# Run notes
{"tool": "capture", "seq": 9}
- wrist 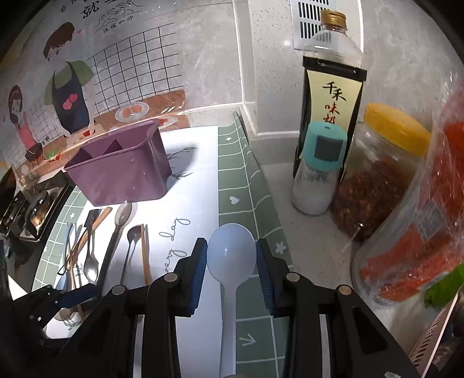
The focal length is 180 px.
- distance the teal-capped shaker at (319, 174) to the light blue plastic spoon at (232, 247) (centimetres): 13.8
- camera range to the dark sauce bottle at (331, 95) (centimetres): 16.5
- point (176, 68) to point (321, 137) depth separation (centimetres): 18.9
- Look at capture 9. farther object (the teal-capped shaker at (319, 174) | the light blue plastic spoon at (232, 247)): teal-capped shaker
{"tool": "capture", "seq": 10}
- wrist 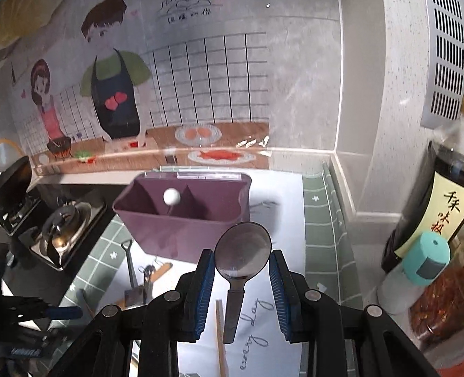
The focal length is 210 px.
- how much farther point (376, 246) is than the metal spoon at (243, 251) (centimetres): 16.2
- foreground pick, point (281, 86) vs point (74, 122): point (281, 86)
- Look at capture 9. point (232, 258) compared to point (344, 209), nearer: point (232, 258)
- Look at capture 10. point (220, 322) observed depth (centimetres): 22.6
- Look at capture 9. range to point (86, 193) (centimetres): 25.7
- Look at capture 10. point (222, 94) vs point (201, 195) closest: point (201, 195)
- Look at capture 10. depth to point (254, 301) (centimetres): 24.7
